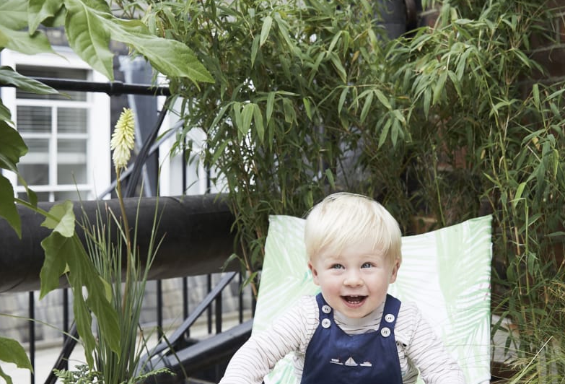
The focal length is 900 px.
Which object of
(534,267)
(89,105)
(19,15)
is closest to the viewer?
(19,15)

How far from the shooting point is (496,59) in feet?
8.27

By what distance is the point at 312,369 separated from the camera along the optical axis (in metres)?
2.13

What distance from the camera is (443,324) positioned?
7.58ft

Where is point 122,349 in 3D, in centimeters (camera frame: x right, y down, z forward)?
(-40, 40, 230)

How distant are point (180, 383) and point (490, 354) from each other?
5.82 feet

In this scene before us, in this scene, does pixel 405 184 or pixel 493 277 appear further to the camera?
pixel 405 184

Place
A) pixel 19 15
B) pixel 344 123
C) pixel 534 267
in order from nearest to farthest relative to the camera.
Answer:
pixel 19 15, pixel 534 267, pixel 344 123

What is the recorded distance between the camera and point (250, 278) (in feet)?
8.87

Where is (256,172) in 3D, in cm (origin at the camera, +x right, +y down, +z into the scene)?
(-7, -6, 264)

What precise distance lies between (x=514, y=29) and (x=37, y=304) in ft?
21.4

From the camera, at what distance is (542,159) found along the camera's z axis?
2109mm

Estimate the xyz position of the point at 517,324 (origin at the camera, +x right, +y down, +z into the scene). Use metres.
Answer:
(0.61, 0.34, 2.27)

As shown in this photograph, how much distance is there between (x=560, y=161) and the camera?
6.98ft

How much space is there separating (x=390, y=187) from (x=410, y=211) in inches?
4.1

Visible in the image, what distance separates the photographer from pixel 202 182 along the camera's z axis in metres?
8.11

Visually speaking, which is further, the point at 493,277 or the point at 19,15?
the point at 493,277

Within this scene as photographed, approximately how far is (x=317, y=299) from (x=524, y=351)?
0.56 metres

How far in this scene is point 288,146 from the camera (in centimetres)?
258

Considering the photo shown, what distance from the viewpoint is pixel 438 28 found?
2.44 metres

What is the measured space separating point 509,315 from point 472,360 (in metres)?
0.25

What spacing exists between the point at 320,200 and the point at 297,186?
0.27ft
